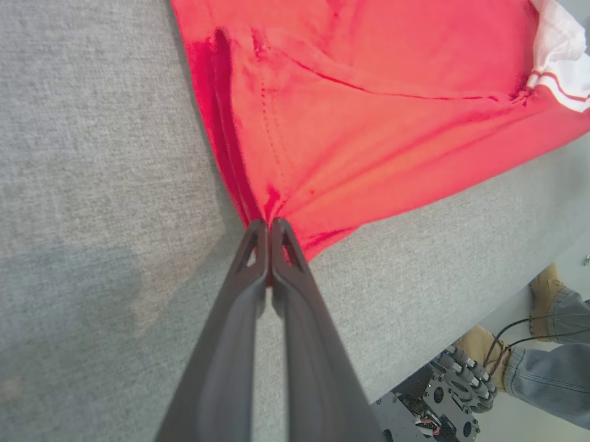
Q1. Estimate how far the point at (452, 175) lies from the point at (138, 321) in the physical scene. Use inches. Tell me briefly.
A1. Looks like 8.0in.

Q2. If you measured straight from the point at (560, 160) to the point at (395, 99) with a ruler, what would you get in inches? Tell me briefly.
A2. Approximately 10.7in.

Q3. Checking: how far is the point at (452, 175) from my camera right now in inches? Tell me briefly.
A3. I'd say 8.2in.

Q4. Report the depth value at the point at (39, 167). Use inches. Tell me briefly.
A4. Somewhere near 3.4in.

